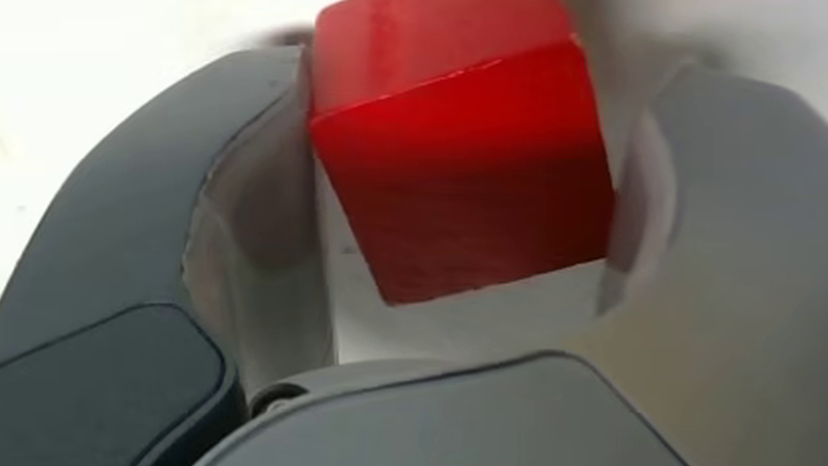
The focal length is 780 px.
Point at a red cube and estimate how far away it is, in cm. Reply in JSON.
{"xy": [454, 106], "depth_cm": 10.8}
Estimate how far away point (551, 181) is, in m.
0.112
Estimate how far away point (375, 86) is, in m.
0.112
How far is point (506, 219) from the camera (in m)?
0.116
